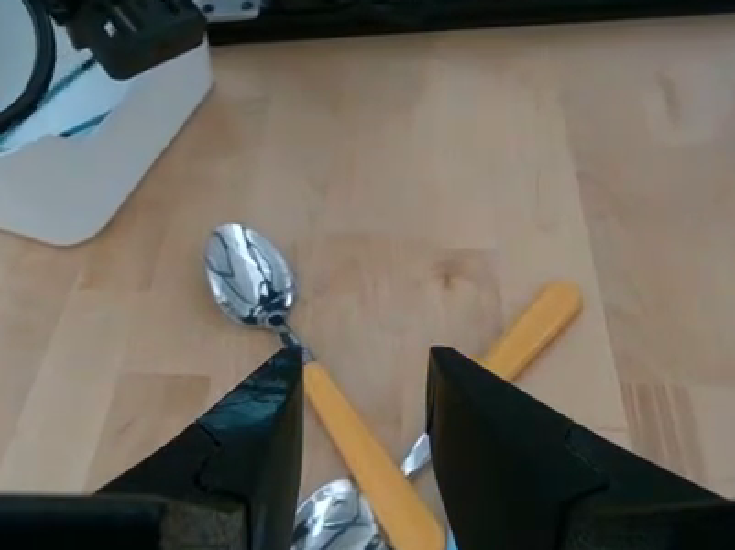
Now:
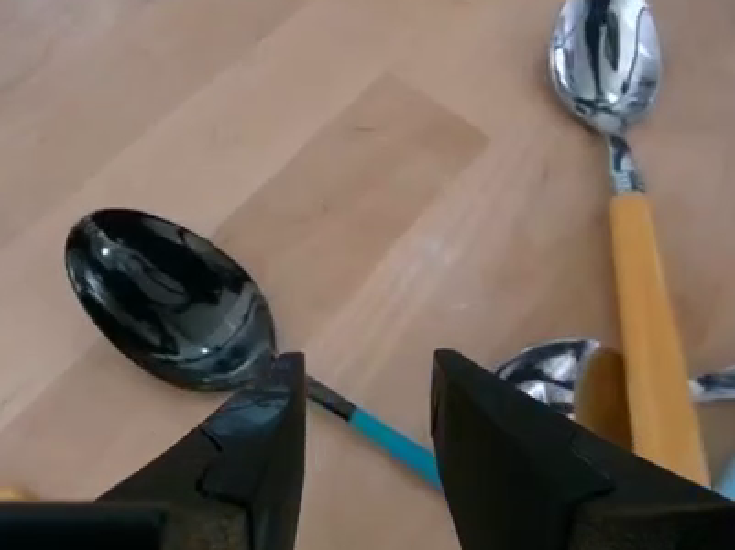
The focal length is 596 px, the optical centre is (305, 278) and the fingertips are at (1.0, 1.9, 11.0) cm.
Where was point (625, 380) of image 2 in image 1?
[363, 487]
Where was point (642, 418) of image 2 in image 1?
[380, 501]
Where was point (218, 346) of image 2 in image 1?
out of view
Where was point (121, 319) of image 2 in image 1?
out of view
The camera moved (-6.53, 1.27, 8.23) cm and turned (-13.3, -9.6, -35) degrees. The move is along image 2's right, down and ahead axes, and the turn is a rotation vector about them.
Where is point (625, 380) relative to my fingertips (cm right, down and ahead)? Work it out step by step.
Match in image 1: (363, 487)
Lens distortion: small
Corrected for the turn = (363, 487) rotated by (13.3, 9.6, 35) degrees = (368, 375)
Parallax in x = 368 - 625 = -257 px
Pixels from centre = 368 - 305 = 63 px
Depth = (focal length × move right - pixels from centre × move ahead) / parallax = (596 × (-6.53) - 63 × 8.23) / (-257) = (-3891.88 - 518.49) / (-257) = -4410.37 / (-257) = 17.2 cm
Right of the camera = (x - centre x) × depth / focal length = (625 - 305) × 17.2 / 596 = 9.2 cm
Down from the camera = (y - centre y) × depth / focal length = (380 - 278) × 17.2 / 596 = 2.9 cm
Offset = (right, down, depth) - fingertips = (9.2, 2.9, 17.2) - (1.0, 1.9, 11.0) = (8.2, 1.0, 6.2) cm
Would the fingertips close on that exact spot? no
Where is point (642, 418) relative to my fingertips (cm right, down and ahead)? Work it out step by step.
Match in image 1: (380, 501)
Lens distortion: small
Corrected for the turn = (380, 501) rotated by (13.3, 9.6, 35) degrees = (373, 395)
Parallax in x = 373 - 642 = -269 px
Pixels from centre = 373 - 305 = 68 px
Depth = (focal length × move right - pixels from centre × move ahead) / parallax = (596 × (-6.53) - 68 × 8.23) / (-269) = (-3891.88 - 559.64) / (-269) = -4451.52 / (-269) = 16.5 cm
Right of the camera = (x - centre x) × depth / focal length = (642 - 305) × 16.5 / 596 = 9.3 cm
Down from the camera = (y - centre y) × depth / focal length = (418 - 278) × 16.5 / 596 = 3.9 cm
Offset = (right, down, depth) - fingertips = (9.3, 3.9, 16.5) - (1.0, 1.9, 11.0) = (8.3, 2.0, 5.5) cm
Would the fingertips close on that exact spot? no
